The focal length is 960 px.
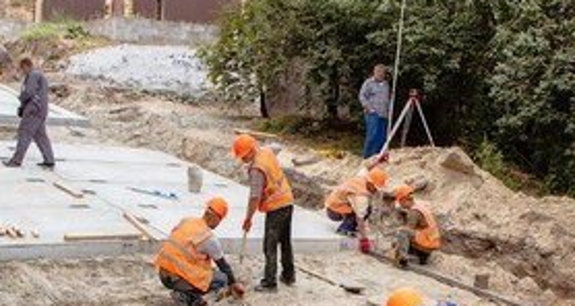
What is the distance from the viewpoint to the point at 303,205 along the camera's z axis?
14703 millimetres

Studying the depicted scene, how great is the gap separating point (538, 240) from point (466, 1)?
6.53 meters

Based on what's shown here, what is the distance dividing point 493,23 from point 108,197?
8.22 metres

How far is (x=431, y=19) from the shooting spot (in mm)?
17565

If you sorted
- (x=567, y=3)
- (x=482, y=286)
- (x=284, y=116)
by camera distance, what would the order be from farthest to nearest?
(x=284, y=116) → (x=567, y=3) → (x=482, y=286)

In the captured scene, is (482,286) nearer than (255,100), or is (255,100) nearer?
(482,286)

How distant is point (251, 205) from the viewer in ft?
29.2

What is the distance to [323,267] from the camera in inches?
418

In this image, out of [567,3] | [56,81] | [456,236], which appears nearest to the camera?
[456,236]

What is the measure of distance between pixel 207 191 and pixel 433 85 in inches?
205

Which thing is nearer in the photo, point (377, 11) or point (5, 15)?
point (377, 11)

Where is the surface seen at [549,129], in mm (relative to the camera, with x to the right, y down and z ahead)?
(4412, -398, 15964)

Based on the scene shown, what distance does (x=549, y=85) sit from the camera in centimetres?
1464

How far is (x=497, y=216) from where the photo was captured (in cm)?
1254

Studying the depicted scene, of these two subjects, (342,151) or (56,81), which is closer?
(342,151)

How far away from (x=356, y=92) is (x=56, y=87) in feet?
29.3

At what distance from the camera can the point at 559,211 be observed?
1214 cm

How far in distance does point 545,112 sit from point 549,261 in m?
4.23

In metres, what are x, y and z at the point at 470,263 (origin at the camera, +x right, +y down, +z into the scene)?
(2.23, 1.35, 11.64)

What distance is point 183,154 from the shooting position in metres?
17.7

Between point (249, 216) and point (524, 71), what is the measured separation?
769 cm

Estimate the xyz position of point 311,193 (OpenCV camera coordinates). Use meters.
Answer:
(0.37, 0.61, 14.74)

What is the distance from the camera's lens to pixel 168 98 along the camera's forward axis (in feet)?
83.1
